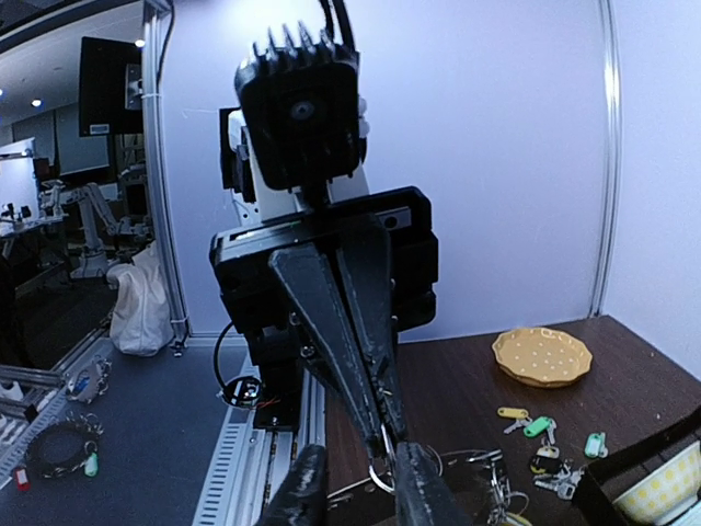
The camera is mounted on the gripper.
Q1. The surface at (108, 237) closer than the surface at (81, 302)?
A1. Yes

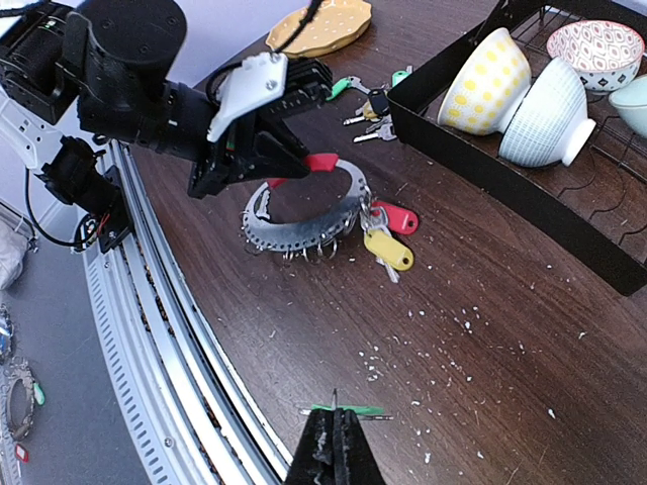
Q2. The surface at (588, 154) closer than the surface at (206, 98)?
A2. No

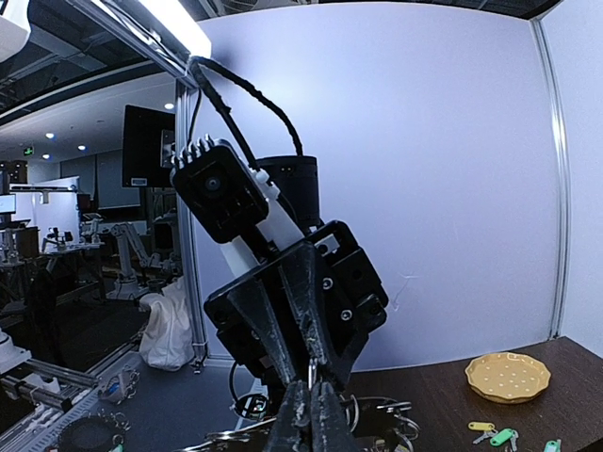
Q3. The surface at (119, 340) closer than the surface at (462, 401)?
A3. No

